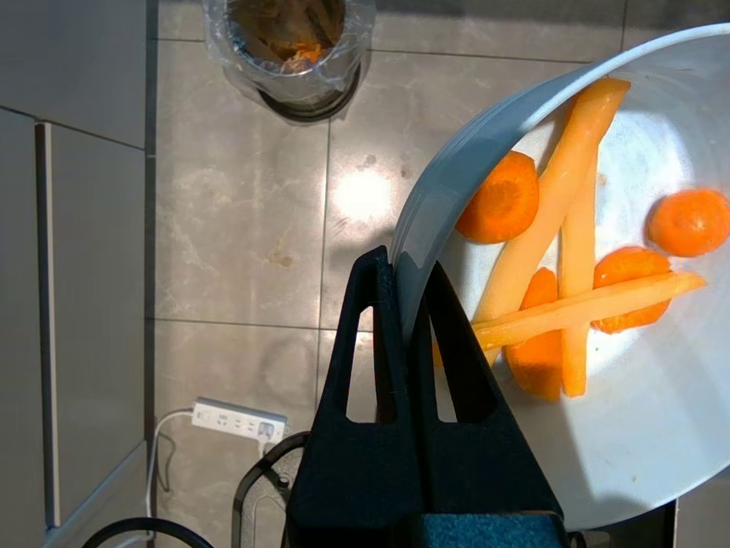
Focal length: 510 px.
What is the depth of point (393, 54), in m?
1.062
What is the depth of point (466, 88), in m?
1.072
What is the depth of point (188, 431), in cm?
119.1
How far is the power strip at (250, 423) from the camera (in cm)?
115.2
